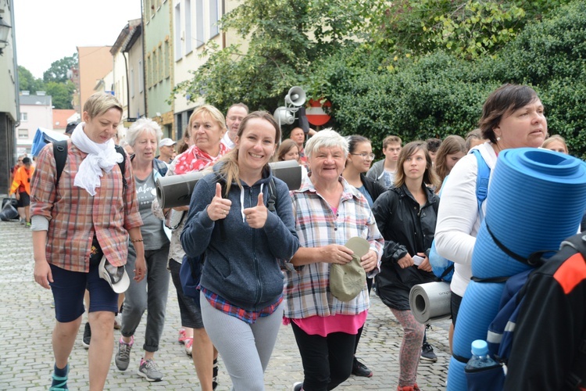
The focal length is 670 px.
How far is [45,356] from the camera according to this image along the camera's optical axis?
592cm

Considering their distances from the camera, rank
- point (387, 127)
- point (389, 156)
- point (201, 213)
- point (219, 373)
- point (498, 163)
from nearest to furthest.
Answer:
point (498, 163), point (201, 213), point (219, 373), point (389, 156), point (387, 127)

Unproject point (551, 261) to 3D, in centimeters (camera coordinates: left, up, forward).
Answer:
(-77, -20, 200)

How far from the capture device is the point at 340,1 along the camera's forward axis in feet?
53.6

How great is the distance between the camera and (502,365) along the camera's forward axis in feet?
7.31

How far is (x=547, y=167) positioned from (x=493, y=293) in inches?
19.0

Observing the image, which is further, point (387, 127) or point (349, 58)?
point (349, 58)

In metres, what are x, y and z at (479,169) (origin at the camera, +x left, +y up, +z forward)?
(-0.85, 0.12, 3.08)

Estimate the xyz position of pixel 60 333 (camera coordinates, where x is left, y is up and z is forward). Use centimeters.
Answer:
(150, -89, 435)

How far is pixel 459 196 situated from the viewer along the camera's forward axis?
3064 millimetres

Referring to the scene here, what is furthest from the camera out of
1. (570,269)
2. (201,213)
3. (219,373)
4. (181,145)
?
(181,145)

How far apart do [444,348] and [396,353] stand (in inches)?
19.3

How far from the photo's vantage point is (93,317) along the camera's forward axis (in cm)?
421

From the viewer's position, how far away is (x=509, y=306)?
7.26 feet

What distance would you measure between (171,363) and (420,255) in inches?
91.5

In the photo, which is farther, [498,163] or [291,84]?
[291,84]

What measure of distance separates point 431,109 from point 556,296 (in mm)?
10613

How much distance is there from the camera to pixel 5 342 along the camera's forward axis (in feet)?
21.3

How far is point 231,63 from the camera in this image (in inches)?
641

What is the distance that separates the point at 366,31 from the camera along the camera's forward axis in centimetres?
1656

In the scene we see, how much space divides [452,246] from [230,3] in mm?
17930

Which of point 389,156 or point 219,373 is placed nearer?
point 219,373

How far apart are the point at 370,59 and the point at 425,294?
12749 millimetres
